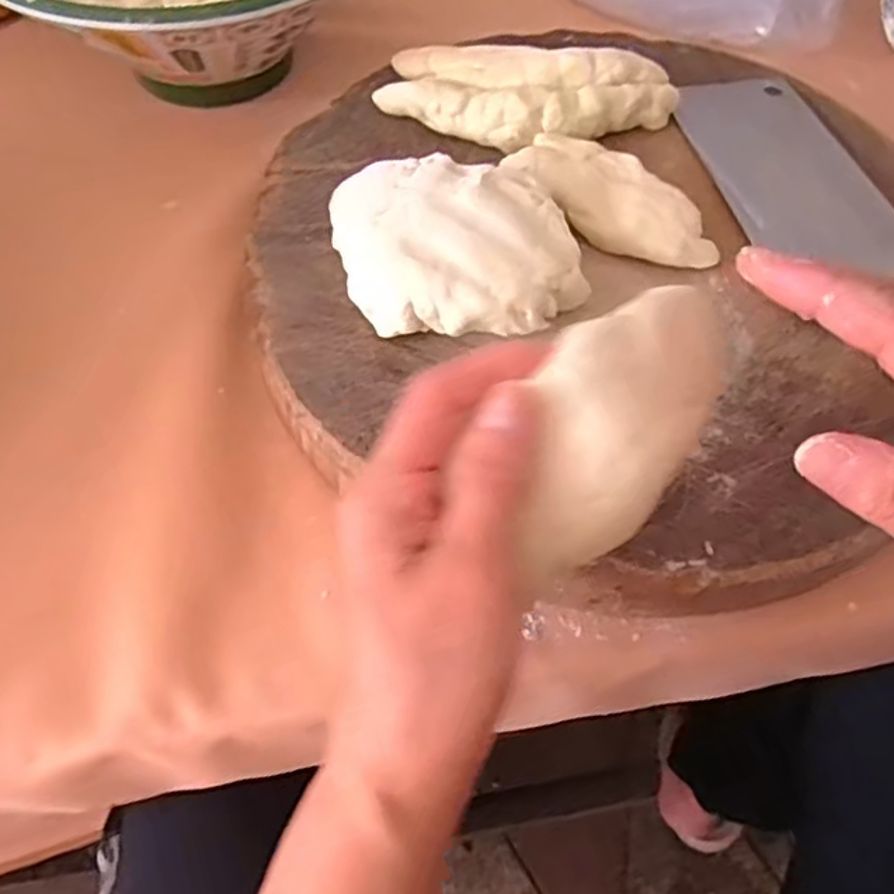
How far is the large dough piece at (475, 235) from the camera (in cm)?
35.5
